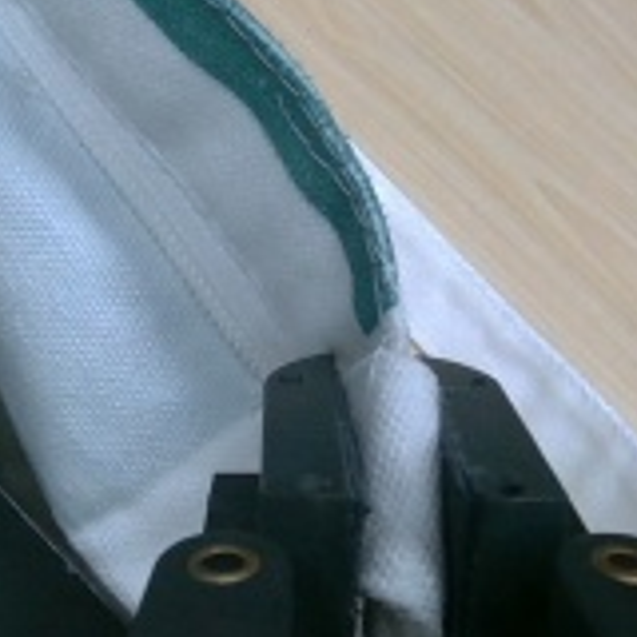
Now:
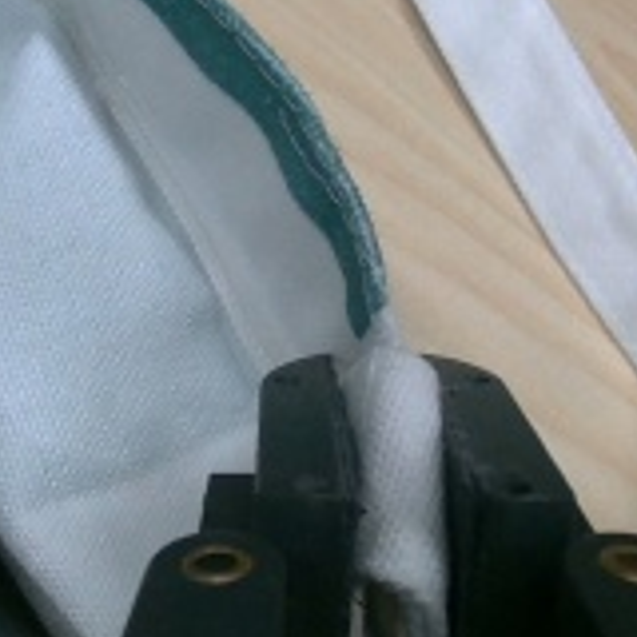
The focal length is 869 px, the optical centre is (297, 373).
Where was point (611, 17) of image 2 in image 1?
[546, 163]
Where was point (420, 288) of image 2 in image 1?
hidden
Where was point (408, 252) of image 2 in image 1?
hidden
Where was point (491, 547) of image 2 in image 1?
on the gripper
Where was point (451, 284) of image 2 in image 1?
hidden
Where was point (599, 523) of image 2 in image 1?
hidden
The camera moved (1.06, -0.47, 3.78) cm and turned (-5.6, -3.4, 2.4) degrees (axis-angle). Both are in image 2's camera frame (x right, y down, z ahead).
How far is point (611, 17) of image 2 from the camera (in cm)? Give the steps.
Match in image 1: (546, 163)
Lens distortion: small
With the camera's turn undone = (546, 163) rotated by (5.6, 3.4, -2.4) degrees = (600, 54)
Disparity in y = 54 − 17 = 37 px
Pixels from centre = 54 − 373 = -319 px
Depth = (focal length × move down − pixels from centre × move ahead) / disparity = (869 × (-0.47) − (-319) × 3.78) / 37 = (-408.43 − (-1205.82)) / 37 = 797.39 / 37 = 21.6 cm
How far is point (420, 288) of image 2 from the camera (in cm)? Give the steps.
Match in image 1: hidden, so can't triangulate
Depth ≈ 17.7 cm
